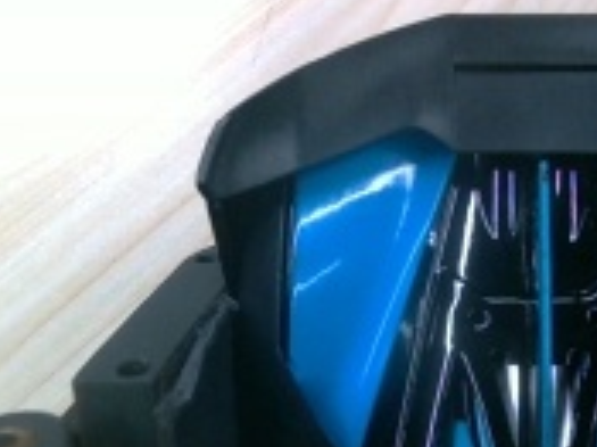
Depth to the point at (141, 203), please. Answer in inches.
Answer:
Estimated at 9.2 inches.
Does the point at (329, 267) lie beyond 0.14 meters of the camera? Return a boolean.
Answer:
false
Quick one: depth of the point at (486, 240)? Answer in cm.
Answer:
It's 7.2 centimeters away.
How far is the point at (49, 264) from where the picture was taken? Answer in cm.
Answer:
The depth is 22.6 centimeters.
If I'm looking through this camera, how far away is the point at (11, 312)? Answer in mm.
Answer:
I'd estimate 220 millimeters.
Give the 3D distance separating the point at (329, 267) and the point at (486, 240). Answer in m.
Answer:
Best guess: 0.016 meters.
